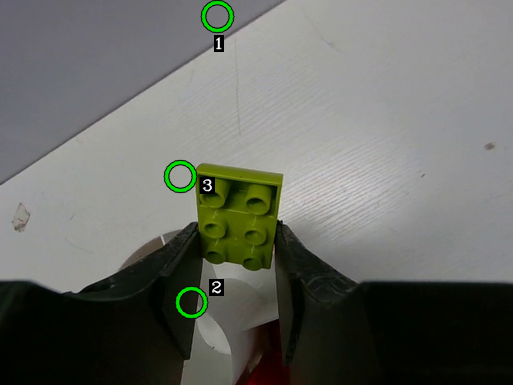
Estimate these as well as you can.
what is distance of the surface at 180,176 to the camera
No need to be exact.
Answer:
313 millimetres
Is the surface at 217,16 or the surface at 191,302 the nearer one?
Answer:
the surface at 191,302
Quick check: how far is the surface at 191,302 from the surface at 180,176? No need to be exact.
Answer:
208 millimetres
